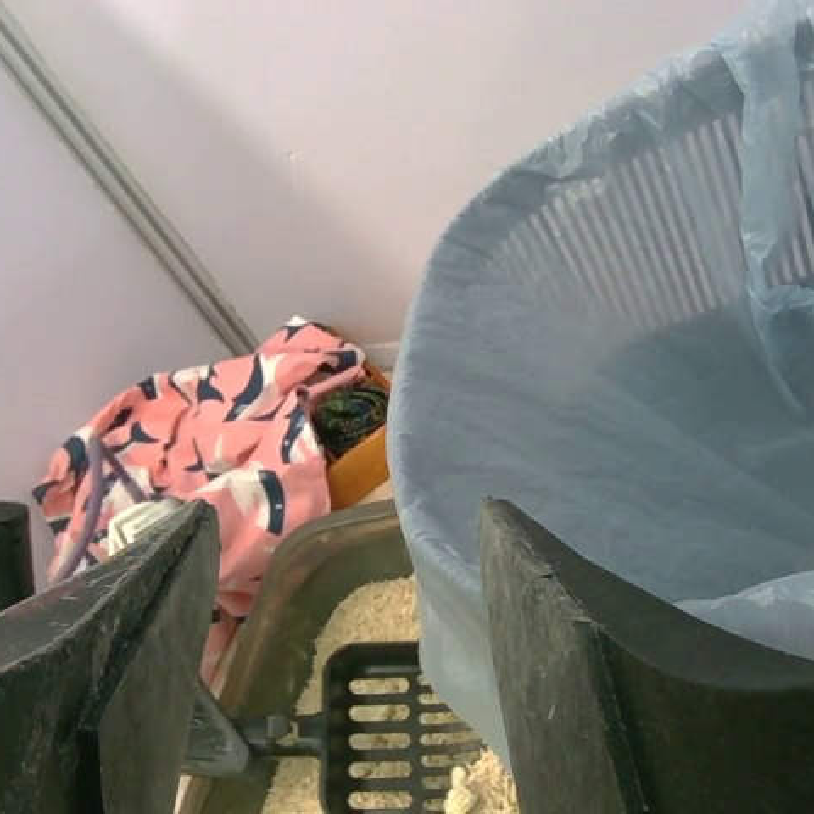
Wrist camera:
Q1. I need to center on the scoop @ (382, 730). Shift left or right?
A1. right

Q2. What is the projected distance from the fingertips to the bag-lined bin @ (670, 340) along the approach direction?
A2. 14.8 cm

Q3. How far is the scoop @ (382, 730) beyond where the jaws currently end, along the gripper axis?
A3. 5.0 cm

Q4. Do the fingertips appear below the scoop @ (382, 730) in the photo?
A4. no

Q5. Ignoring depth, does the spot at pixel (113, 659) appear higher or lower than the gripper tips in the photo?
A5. lower

